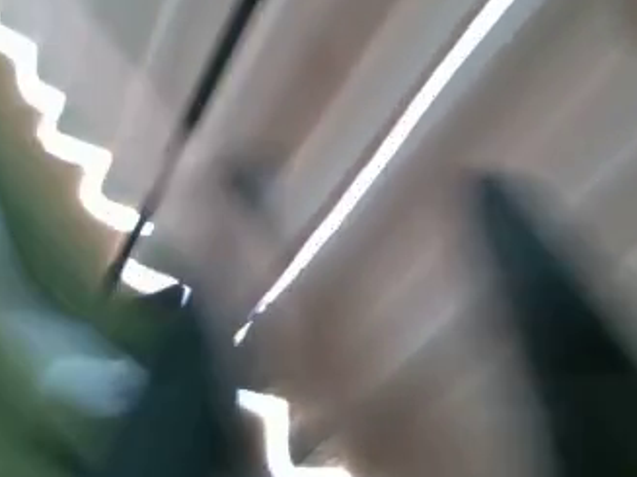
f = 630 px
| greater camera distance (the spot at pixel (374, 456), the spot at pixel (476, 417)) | spot at pixel (374, 456) |
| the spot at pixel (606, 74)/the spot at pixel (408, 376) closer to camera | spot at pixel (606, 74) |
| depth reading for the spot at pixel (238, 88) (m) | 0.818 |
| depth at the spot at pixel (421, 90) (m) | 0.661 |
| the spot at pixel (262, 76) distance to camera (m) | 0.779 |
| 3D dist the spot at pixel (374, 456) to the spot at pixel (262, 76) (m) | 0.605 |
